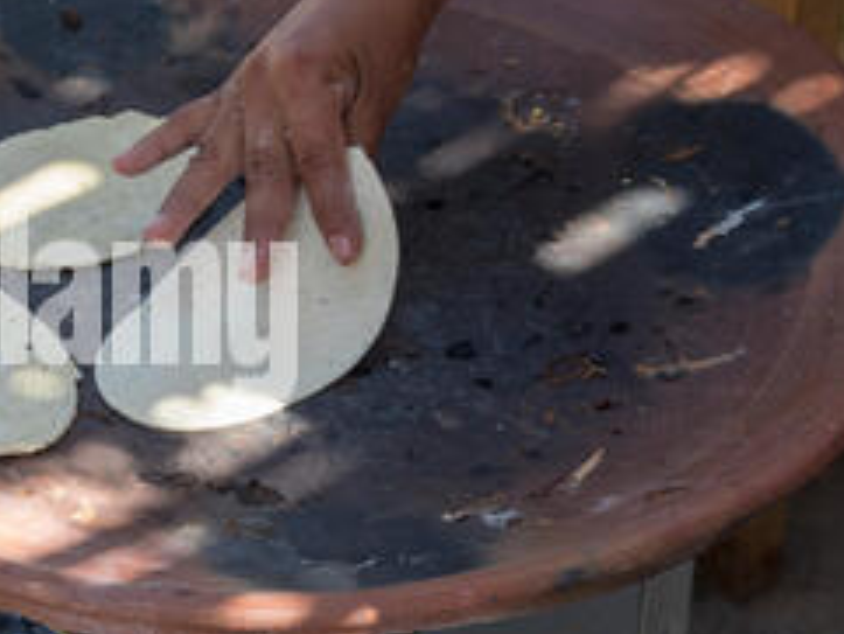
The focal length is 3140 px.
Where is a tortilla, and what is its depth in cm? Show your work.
Pixel: (236, 302)
Endpoints: (110, 404), (397, 239)
Size in the image = √((397 - 110)² + (404 - 239)²) = 331 px
Real size ≈ 17.9 cm
Distance = focal length · real size / size in the image = 3140 · 17.9 / 331 = 169.8 cm
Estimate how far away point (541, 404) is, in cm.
165.7
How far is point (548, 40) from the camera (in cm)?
185.8
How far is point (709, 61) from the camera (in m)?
1.80
